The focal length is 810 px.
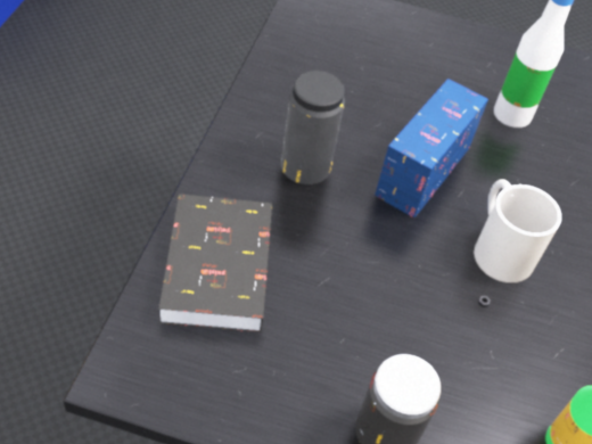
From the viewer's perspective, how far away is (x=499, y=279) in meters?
1.064

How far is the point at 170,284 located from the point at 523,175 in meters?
0.551

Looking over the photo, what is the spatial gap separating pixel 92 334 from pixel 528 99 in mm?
1070

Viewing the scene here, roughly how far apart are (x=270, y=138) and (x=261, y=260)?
0.246m

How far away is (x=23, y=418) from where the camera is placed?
1.648 m

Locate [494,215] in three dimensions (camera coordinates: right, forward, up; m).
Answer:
(0.249, 1.016, 0.008)

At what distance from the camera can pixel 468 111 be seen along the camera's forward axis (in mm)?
1116

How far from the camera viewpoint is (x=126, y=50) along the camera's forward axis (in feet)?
7.819

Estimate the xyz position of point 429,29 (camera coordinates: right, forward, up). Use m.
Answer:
(0.229, 1.389, 0.331)

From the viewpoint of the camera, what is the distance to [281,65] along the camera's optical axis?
128.8cm

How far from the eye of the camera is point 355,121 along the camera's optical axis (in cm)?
122.6

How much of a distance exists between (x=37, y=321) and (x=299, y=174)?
0.932 metres

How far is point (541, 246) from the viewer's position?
3.318 ft

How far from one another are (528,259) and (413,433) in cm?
30.9

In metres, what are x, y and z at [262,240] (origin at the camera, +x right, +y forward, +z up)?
(-0.042, 1.026, -0.024)

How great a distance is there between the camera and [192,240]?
1.014 metres

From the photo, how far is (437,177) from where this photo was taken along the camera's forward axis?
3.635ft

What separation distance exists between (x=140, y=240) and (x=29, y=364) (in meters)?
0.397
